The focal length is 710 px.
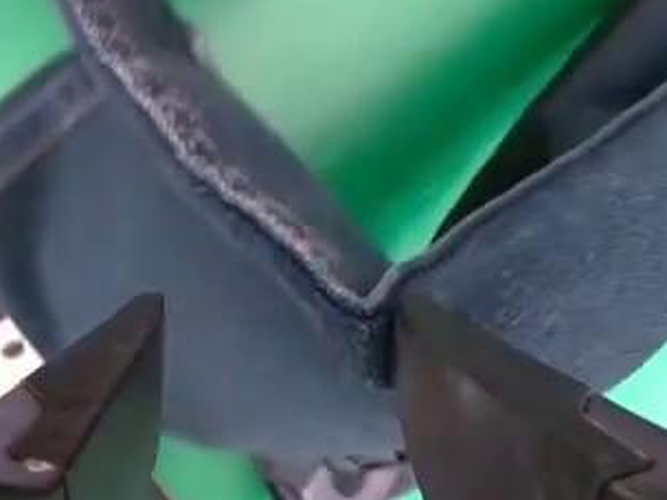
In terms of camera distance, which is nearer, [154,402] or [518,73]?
[154,402]

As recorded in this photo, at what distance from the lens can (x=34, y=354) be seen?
0.917ft

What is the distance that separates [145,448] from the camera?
89 millimetres

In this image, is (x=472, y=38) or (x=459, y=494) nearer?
(x=459, y=494)

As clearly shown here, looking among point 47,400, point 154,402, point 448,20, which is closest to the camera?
point 47,400

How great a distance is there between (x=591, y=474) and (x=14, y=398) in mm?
53

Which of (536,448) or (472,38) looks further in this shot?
(472,38)

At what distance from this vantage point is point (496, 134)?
347mm

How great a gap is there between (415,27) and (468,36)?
0.085 ft

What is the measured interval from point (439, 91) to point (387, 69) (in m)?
0.027

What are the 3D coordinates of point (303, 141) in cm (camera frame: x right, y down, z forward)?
(-1.4, -4.8, 31.7)

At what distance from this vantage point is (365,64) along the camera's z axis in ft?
1.063

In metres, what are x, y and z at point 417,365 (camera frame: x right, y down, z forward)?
(0.010, 0.015, 0.098)

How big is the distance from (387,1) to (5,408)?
0.295 meters

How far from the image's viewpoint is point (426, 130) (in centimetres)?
33.6

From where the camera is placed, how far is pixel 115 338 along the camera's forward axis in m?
0.085

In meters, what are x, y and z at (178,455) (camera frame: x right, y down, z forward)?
(-0.069, 0.090, 0.311)

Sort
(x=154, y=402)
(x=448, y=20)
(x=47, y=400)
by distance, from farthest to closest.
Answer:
(x=448, y=20)
(x=154, y=402)
(x=47, y=400)

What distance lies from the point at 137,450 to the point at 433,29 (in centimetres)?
28.7

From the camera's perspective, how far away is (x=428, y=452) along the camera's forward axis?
9.5cm

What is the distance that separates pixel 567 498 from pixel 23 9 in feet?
0.913

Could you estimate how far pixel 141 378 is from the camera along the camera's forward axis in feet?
0.276

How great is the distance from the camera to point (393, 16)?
0.327 meters
